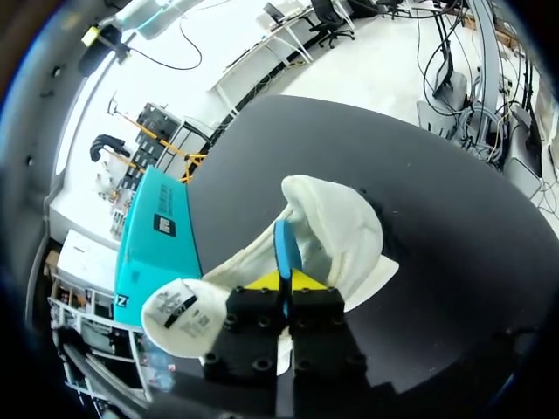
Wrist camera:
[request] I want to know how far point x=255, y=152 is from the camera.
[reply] about 36.9 centimeters
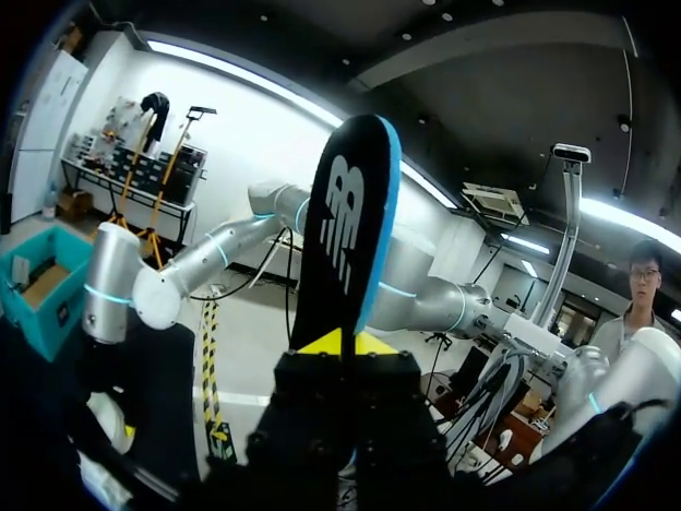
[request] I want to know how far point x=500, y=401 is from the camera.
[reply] about 37.9 centimeters
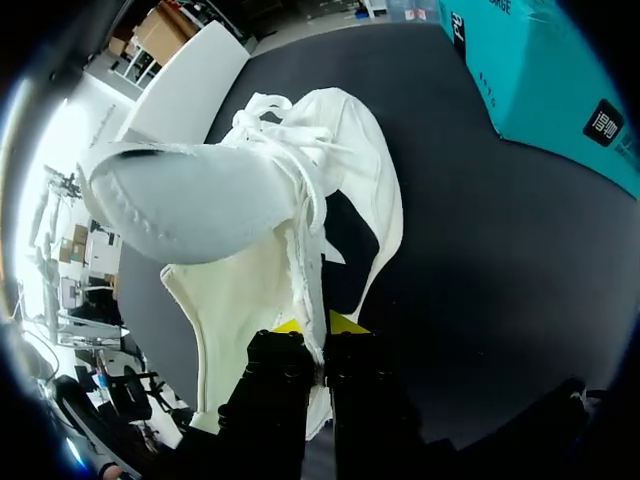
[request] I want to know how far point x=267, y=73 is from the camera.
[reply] about 28.8 centimeters
